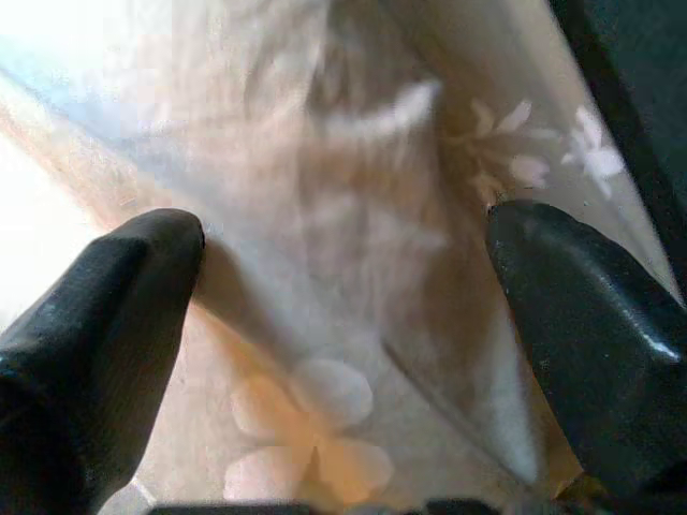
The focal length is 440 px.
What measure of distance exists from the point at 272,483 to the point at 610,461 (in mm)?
82

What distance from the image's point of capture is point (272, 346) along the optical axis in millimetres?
103

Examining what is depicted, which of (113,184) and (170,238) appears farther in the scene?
(113,184)

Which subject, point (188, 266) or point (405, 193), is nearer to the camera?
point (188, 266)

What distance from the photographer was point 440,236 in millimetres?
113

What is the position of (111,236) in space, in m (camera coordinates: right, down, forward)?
(-0.042, -0.003, 0.078)

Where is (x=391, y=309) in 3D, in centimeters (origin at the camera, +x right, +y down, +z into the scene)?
(1.2, 1.4, 10.8)

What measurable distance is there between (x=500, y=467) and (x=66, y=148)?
13.7cm

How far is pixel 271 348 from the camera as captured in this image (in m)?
0.103

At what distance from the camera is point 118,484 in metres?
0.071

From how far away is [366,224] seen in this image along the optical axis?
0.107m

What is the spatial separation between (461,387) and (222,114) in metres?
0.093

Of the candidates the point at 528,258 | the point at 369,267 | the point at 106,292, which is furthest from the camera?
the point at 369,267

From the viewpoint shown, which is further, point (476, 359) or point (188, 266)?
point (476, 359)

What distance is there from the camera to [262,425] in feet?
0.367

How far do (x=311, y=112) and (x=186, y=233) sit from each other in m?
0.043

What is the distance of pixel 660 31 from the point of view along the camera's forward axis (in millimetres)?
205

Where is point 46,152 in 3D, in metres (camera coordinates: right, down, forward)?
(-0.074, -0.026, 0.109)

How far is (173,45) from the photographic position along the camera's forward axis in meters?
0.107

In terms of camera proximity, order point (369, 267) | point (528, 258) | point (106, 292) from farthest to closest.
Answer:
point (369, 267) → point (528, 258) → point (106, 292)

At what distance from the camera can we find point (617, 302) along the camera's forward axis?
0.207ft

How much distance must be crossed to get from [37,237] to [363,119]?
8.9cm

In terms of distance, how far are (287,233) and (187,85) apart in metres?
0.045
